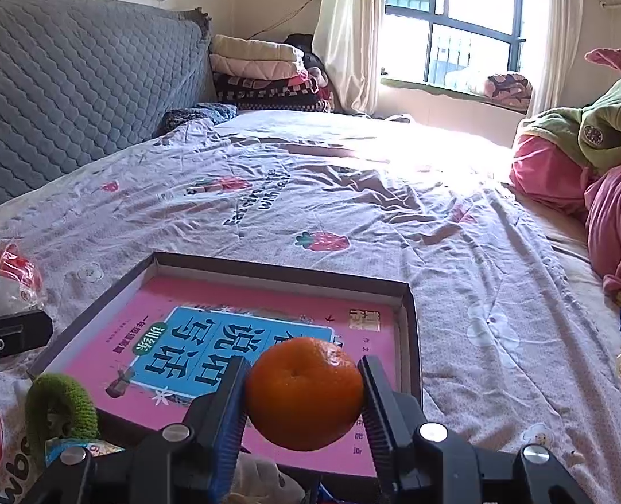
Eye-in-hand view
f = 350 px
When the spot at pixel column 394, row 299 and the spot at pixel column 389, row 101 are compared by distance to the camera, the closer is the spot at pixel column 394, row 299.
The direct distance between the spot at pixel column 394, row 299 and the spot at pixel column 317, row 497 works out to 24.9 centimetres.
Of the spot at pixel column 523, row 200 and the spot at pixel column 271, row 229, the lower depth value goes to the spot at pixel column 271, row 229.
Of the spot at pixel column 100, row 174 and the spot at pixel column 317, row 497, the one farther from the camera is the spot at pixel column 100, row 174.
